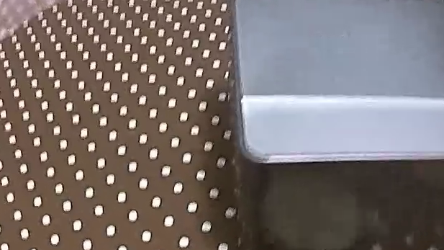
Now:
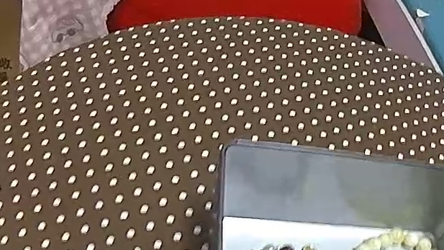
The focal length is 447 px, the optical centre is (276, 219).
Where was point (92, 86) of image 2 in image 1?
[63, 42]
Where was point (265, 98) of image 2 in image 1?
hidden
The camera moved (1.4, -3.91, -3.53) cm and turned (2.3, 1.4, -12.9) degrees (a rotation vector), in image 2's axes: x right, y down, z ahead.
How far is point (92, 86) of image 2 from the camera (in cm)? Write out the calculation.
In image 1: (63, 42)
Lens distortion: too large to triangulate
Depth ≈ 28.5 cm
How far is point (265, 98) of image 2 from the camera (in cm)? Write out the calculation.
In image 1: hidden, so can't triangulate
Depth ≈ 31.2 cm
